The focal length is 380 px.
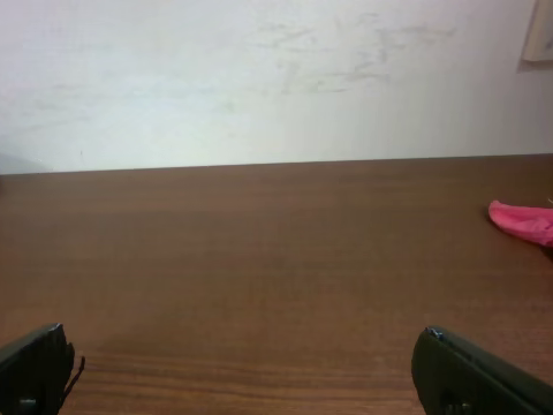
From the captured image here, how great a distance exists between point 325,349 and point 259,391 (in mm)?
62

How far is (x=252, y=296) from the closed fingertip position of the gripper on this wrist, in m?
0.261

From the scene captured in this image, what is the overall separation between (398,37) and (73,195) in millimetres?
528

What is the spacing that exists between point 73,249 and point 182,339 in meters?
0.208

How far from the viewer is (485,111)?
0.586 m

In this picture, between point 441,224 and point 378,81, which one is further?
point 378,81

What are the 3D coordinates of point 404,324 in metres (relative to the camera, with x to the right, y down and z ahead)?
(0.105, 0.097, 0.320)

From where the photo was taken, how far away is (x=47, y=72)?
21.47 inches

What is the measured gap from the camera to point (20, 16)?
19.92 inches

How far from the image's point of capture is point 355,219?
46.2cm

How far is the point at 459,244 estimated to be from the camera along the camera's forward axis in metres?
0.413

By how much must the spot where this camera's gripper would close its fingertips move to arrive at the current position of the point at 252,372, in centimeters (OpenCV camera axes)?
(-0.9, 8.9, 18.4)

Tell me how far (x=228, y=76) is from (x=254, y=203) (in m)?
0.201

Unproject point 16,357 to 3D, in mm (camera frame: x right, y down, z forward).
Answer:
(-51, 30, 69)

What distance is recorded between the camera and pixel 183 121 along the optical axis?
1.927ft

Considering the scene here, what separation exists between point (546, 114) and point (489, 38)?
153 mm

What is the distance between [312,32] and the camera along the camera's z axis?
526 millimetres

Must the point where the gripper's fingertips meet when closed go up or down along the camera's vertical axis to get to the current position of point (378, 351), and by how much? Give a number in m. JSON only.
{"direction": "down", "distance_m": 0.076}

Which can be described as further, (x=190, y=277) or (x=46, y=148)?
(x=46, y=148)

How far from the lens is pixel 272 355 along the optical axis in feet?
0.959

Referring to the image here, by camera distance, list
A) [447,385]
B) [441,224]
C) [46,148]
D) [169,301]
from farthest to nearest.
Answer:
[46,148], [441,224], [169,301], [447,385]

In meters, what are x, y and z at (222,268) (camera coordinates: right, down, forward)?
(-0.056, 0.063, 0.387)

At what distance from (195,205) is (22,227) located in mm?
233

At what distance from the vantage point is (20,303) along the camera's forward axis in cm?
34.4

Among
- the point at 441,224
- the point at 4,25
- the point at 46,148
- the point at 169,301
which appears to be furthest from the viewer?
the point at 46,148

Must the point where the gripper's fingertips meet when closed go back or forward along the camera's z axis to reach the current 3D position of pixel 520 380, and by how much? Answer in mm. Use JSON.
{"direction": "back", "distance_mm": 26}

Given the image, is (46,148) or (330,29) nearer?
(330,29)
